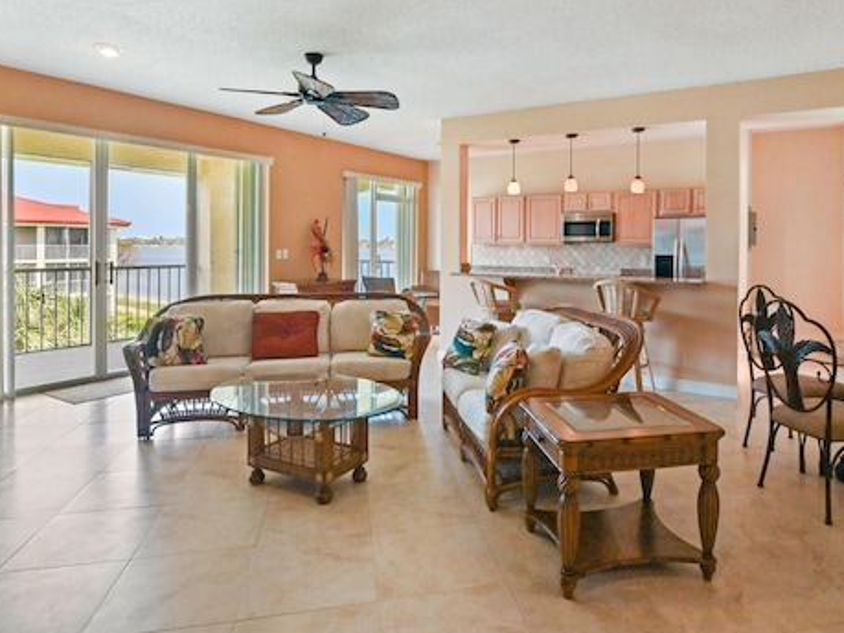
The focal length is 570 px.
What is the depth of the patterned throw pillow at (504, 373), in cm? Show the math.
Opposite edges: (508, 342), (493, 411)
Physical span ≈ 35.2 cm
Span in the image = √((508 − 493)² + (411 − 342)²) = 71 px
Depth = focal length × physical span / span in the image = 570 × 35.2 / 71 = 282.6 cm
